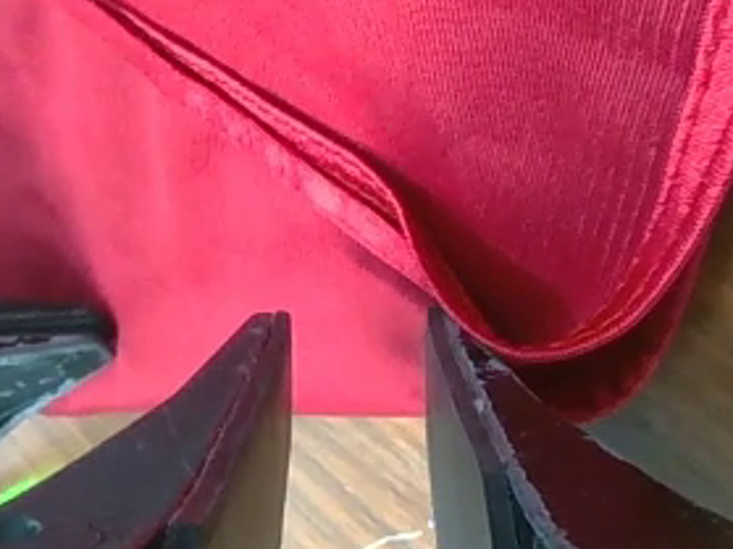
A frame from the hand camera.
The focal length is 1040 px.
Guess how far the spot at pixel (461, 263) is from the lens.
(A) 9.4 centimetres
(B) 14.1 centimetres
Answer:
B
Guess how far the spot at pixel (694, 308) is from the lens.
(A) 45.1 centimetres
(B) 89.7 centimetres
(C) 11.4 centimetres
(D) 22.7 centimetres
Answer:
C
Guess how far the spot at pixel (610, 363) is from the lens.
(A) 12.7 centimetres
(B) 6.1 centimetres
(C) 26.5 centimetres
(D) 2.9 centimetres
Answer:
A
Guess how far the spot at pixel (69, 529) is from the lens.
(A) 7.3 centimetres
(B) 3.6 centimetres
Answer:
A
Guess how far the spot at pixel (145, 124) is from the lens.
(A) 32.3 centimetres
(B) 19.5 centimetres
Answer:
B
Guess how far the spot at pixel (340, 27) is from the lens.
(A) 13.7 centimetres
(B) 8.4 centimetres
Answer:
A
